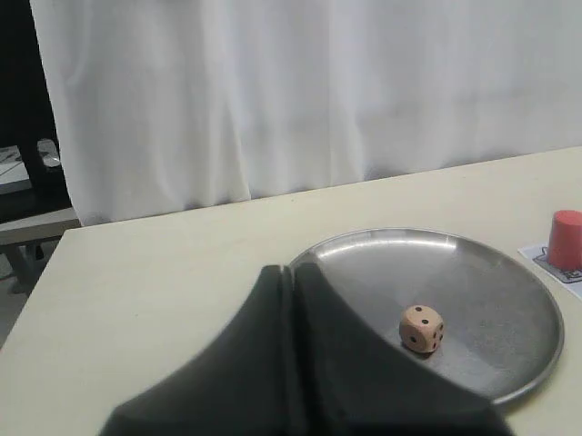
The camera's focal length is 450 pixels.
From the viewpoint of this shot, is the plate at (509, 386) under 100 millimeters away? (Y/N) N
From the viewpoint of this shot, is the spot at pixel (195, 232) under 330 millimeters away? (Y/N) N
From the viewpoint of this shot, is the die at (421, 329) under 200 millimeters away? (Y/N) N
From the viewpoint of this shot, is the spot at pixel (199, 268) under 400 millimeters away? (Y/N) N
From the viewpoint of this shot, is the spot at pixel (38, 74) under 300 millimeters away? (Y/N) N
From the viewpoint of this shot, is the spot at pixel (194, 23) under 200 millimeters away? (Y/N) N
